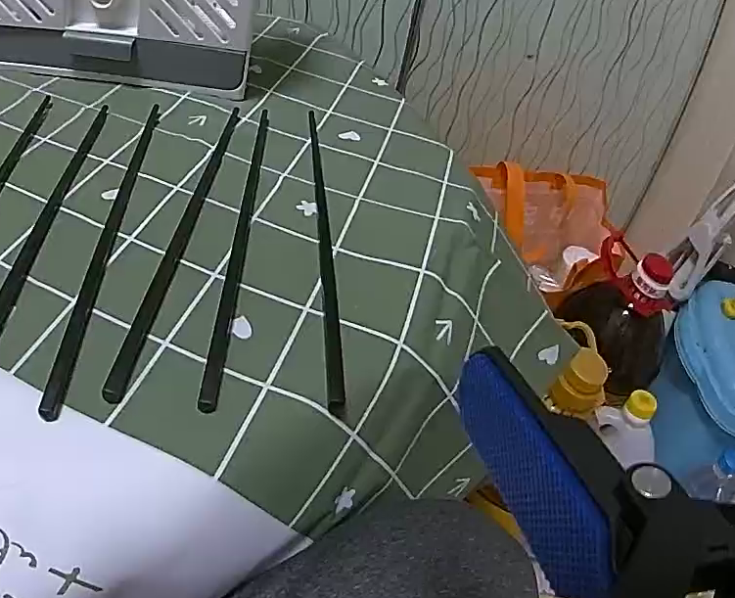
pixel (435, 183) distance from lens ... 39 centimetres.
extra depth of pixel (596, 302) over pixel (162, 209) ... 34 centimetres.
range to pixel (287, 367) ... 26 centimetres.
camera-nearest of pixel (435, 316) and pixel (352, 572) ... Pixel (352, 572).
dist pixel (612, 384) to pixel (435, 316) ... 42 centimetres.
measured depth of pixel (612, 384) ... 64 centimetres.
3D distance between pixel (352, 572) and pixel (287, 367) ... 9 centimetres.
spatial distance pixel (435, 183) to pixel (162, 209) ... 18 centimetres.
